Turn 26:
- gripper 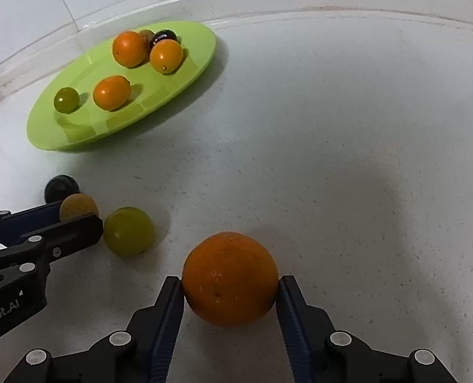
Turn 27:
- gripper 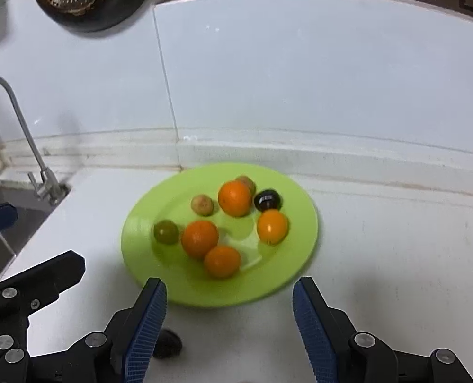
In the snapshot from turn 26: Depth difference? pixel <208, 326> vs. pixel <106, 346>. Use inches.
2.4 inches
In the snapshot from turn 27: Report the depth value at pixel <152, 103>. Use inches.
15.6 inches
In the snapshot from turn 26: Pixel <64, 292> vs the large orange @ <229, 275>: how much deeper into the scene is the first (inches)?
1.8 inches
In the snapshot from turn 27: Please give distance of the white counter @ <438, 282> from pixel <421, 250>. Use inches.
1.8 inches
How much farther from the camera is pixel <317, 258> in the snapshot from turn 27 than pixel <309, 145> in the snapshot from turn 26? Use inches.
4.0 inches
